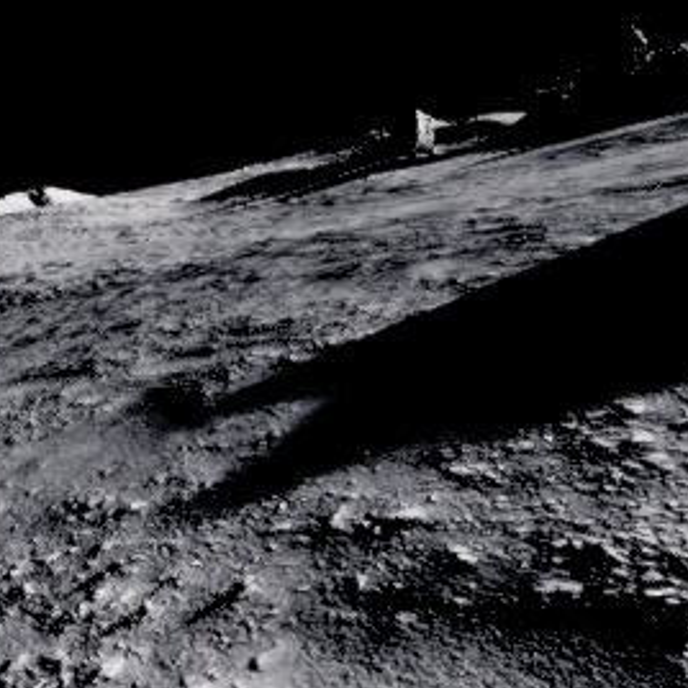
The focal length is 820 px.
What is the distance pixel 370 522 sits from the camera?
9.21ft

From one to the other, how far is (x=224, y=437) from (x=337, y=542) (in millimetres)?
1525

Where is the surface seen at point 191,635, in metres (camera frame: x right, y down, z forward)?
(-0.45, 0.85, 2.39)

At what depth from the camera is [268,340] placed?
625 centimetres

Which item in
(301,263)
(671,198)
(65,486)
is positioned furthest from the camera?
(301,263)

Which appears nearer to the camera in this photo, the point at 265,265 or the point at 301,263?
the point at 301,263

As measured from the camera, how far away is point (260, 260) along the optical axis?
13.5 metres

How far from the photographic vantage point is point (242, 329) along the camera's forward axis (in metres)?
7.00

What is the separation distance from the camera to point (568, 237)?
742 cm

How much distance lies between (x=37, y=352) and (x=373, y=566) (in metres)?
7.17

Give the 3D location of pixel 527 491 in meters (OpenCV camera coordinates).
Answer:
(0.61, 0.49, 2.74)

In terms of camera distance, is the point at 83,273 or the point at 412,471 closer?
the point at 412,471

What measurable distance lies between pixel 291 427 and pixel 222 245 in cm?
1751

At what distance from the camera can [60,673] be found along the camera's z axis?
235 centimetres

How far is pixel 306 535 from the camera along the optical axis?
2831 millimetres

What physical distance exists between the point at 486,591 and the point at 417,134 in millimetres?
43520

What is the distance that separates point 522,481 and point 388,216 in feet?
47.8

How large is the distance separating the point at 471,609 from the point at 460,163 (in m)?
35.6

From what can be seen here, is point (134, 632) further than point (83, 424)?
No

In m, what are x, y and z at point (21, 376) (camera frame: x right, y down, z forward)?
(-2.95, 0.29, 7.48)

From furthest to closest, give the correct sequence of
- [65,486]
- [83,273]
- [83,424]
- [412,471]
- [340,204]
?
[340,204], [83,273], [83,424], [65,486], [412,471]

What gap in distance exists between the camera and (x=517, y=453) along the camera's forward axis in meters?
3.06

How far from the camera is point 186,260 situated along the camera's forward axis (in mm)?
18417
